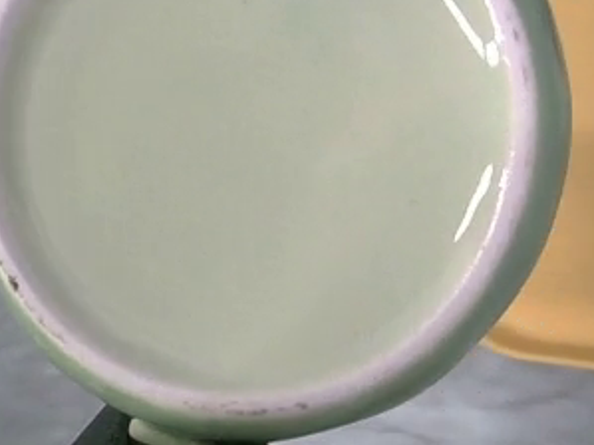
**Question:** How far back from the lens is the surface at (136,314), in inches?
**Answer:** 3.8

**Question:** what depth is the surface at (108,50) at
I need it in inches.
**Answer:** 3.8

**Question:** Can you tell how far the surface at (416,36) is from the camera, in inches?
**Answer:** 3.7

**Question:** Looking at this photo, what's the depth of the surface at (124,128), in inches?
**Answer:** 3.8

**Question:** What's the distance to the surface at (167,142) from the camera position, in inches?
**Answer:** 3.8

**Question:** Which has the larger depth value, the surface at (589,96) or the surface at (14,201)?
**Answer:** surface at (589,96)

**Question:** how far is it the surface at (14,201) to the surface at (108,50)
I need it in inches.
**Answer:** 0.9

